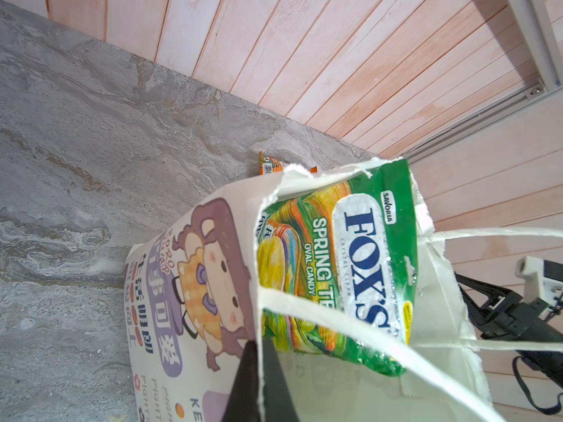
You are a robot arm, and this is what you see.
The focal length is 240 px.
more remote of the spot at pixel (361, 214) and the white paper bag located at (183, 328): The spot at pixel (361, 214).
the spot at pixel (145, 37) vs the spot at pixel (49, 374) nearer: The spot at pixel (49, 374).
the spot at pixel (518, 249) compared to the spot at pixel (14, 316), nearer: The spot at pixel (14, 316).
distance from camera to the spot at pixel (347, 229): 0.16 m.
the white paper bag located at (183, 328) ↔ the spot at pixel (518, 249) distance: 0.79 m.
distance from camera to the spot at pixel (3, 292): 0.20 m.
